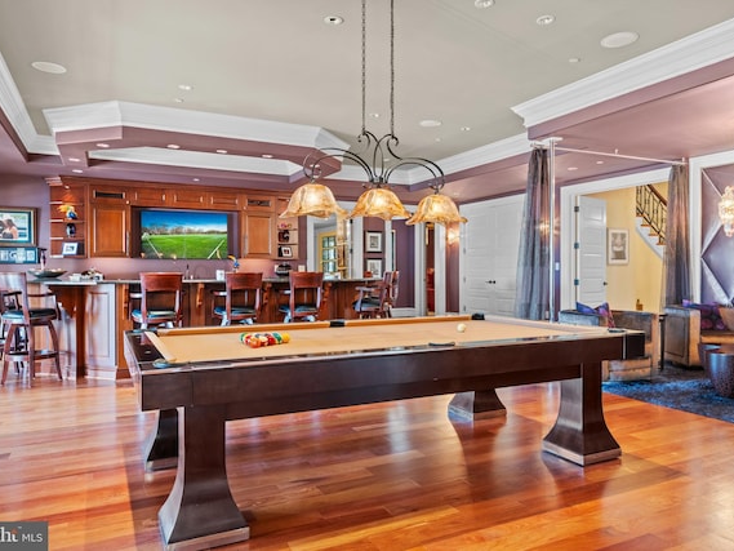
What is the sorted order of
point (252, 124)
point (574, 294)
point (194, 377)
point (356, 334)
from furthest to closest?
point (574, 294)
point (252, 124)
point (356, 334)
point (194, 377)

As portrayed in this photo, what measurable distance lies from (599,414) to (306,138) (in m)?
4.72

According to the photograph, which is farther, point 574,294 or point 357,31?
point 574,294

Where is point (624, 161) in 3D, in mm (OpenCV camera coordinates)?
(3407, -1498, 6846)

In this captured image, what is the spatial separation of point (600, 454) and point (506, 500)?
2.72ft

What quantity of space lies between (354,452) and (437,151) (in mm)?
5524

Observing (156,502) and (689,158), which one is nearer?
(156,502)

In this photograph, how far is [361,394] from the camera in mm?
2393

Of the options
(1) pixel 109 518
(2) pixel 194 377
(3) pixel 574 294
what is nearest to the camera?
(2) pixel 194 377

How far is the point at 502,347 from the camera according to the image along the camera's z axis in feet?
8.20

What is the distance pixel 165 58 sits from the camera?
433 cm

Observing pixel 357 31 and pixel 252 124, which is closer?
pixel 357 31

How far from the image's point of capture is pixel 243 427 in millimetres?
3701

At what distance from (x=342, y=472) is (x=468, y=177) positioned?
19.6 feet

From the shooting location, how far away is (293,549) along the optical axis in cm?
208

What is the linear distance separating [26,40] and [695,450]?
548 cm

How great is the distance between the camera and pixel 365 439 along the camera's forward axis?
134 inches

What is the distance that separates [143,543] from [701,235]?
6825 millimetres

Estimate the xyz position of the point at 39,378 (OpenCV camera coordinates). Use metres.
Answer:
(-3.29, 1.04, 5.26)

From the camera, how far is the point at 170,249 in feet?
28.8

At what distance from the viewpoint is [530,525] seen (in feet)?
7.36

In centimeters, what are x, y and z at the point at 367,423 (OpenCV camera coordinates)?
(0, 107, 374)

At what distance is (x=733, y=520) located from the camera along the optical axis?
227cm
